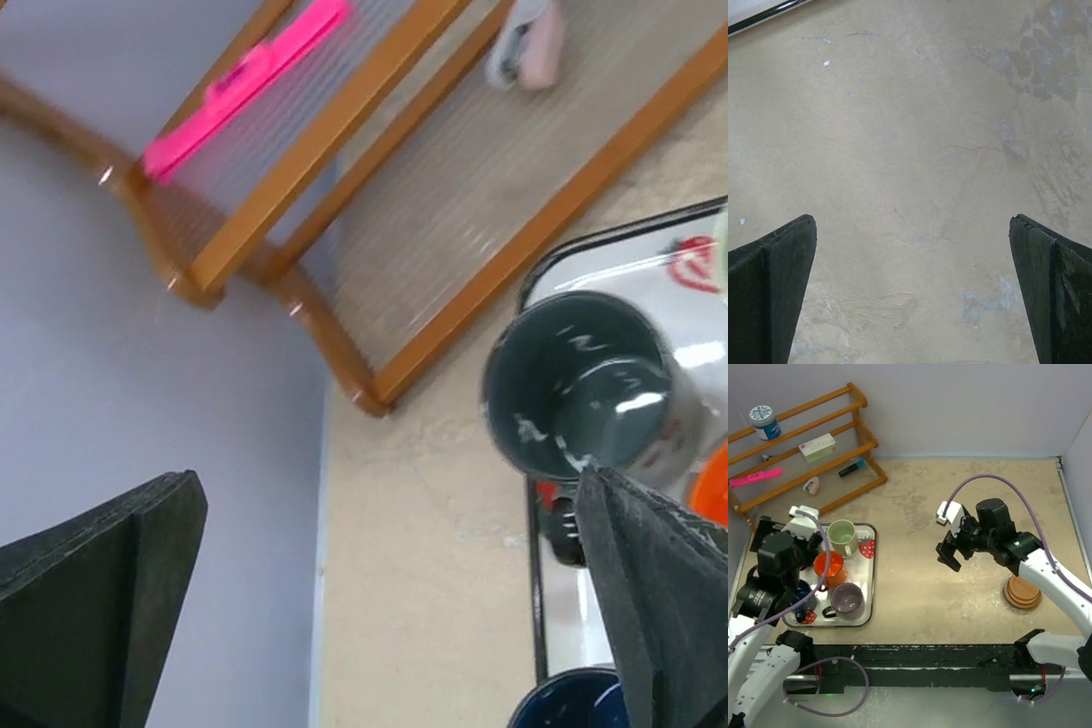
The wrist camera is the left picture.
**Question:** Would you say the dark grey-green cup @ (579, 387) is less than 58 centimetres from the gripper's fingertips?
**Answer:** Yep.

